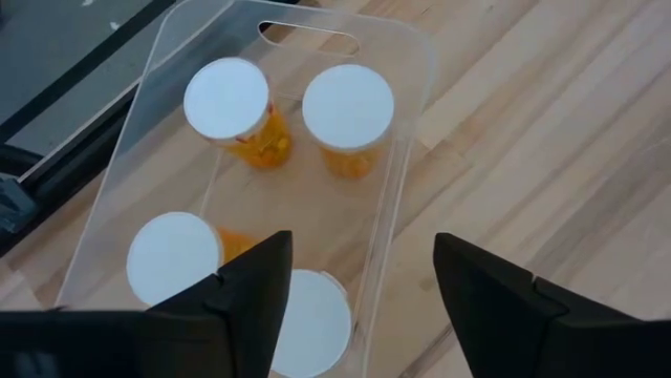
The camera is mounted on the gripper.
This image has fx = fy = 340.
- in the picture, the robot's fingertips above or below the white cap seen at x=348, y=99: below
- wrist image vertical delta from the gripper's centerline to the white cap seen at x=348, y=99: up by 4.1cm
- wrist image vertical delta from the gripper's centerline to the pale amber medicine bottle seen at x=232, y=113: up by 3.4cm
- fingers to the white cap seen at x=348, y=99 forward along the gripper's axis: 7.5cm
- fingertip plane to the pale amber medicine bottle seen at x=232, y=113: 7.4cm
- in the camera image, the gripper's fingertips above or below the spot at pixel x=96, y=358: above
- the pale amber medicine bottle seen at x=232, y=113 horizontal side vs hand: left
